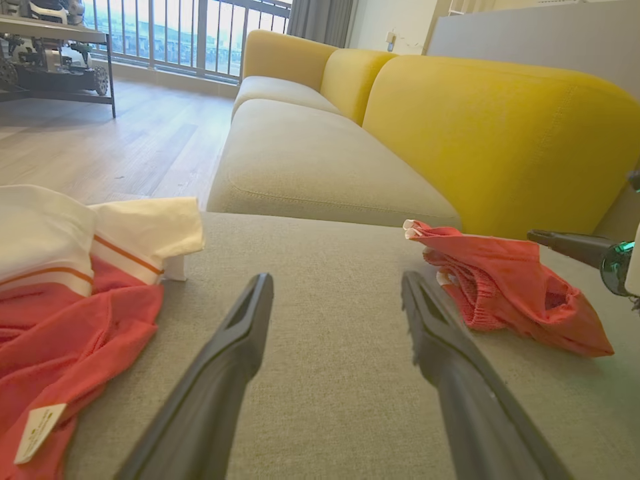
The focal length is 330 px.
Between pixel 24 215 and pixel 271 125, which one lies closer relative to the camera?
pixel 24 215

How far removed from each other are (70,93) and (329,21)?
238.2cm

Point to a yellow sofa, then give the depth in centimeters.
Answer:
(495, 126), 74.4 centimeters

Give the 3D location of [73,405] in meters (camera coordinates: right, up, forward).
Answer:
(-0.131, -0.088, 0.170)

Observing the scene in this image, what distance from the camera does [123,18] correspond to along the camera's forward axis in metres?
3.262

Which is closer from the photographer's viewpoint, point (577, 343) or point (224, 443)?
point (224, 443)

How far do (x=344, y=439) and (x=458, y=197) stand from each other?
2.502ft

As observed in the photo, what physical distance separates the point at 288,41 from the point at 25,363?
2.893m

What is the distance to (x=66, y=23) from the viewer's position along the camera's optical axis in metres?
2.170

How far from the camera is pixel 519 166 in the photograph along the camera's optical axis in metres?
0.673

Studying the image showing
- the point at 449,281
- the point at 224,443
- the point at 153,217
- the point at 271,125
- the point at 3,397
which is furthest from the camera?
the point at 271,125

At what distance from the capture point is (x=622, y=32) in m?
0.754

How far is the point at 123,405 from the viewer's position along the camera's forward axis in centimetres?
19.0

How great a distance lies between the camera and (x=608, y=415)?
24.3 cm

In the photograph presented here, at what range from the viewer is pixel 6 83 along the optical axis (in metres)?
2.033

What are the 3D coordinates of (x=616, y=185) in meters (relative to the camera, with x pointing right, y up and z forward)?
(0.672, 0.125, 0.691)

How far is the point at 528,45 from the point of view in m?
1.064

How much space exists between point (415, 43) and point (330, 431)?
7.015 ft
